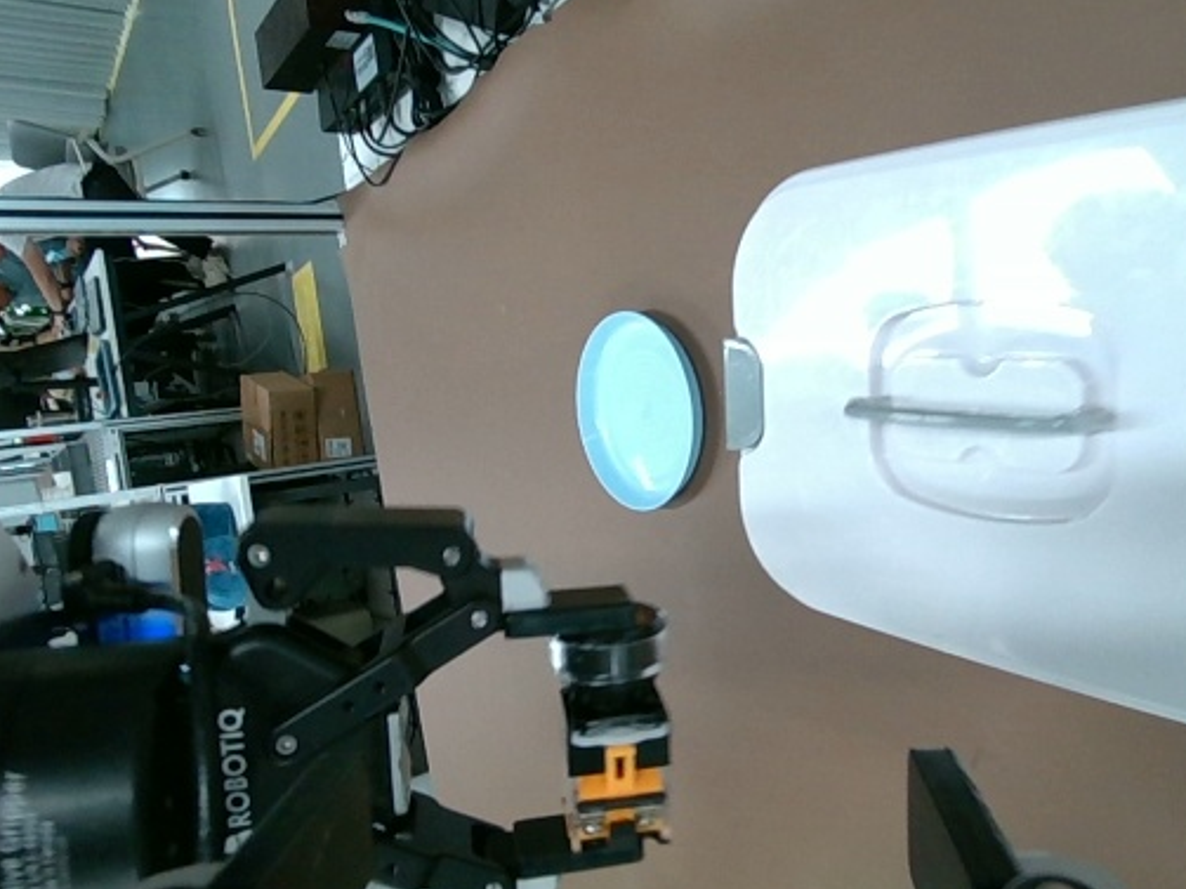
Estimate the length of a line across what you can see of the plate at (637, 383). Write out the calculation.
Real span ≈ 18.7 cm
Opposite edges: (638, 312), (638, 510)
Span in the image = 510 − 312 = 198 px
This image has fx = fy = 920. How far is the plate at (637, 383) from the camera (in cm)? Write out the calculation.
Depth = focal length × real span ÷ span in the image = 920 × 18.7 ÷ 198 = 86.9 cm
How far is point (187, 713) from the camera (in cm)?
22.2
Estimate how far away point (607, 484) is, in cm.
90.1
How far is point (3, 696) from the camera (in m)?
0.20
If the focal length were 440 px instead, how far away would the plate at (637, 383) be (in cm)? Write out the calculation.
Depth = focal length × real span ÷ span in the image = 440 × 18.7 ÷ 198 = 41.6 cm
